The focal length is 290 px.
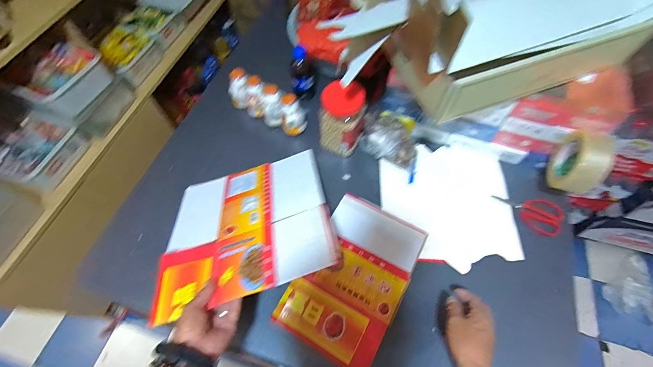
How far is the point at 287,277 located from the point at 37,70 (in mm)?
1045

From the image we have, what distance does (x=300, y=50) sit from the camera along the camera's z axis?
71.9cm

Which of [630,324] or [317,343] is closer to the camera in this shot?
[317,343]

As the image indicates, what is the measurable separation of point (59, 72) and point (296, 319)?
1004 mm

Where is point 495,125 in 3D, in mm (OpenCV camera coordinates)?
(385, -133, 671)

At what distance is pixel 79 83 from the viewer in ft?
2.932

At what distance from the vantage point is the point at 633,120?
89.1cm

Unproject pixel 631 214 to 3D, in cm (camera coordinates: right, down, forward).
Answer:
(119.3, 12.0, 114.9)

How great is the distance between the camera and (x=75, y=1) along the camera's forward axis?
2.972ft

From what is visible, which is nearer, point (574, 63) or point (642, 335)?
point (574, 63)

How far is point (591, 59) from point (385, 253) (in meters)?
0.515

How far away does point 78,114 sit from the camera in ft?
3.056

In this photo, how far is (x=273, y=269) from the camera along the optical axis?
1.538 ft

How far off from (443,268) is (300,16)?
0.763 m

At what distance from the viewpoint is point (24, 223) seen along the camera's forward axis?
0.859m

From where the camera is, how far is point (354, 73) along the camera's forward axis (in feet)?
1.726

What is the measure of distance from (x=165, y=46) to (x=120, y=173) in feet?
1.872

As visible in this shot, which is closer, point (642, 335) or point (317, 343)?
point (317, 343)

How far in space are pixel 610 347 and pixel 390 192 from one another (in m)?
1.274

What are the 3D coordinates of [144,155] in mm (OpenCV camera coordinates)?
(-704, -109, 1134)

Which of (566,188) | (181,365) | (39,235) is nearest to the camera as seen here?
(181,365)

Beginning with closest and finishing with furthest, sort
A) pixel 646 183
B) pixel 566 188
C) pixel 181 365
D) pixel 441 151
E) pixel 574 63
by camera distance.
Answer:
pixel 181 365, pixel 574 63, pixel 566 188, pixel 441 151, pixel 646 183

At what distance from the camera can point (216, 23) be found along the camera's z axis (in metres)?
1.536
